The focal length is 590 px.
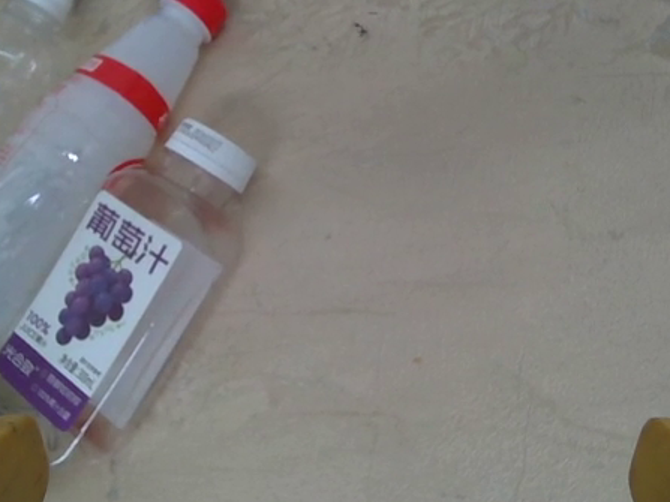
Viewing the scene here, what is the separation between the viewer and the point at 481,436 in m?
0.241

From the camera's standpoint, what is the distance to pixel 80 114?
266mm

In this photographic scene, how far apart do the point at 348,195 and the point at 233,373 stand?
0.098m

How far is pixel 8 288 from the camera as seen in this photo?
0.259 metres

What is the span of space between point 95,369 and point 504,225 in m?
0.184

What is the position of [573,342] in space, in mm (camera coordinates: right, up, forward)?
(96, -37, 239)

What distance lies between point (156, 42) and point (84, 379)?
161 millimetres

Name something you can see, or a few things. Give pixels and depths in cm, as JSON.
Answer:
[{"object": "grape-juice bottle", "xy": [120, 312], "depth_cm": 25.0}]

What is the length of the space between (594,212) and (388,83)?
0.365ft

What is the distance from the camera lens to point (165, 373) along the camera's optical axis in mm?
283

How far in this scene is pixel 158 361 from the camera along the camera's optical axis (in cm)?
27.5

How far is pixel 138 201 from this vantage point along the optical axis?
10.11 inches

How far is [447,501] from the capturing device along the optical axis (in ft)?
0.785

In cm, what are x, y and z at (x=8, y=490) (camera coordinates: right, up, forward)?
(-4.8, -3.5, 8.6)

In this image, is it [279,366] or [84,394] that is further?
[279,366]

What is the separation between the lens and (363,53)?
0.951ft

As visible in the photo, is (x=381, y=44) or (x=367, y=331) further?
(x=381, y=44)
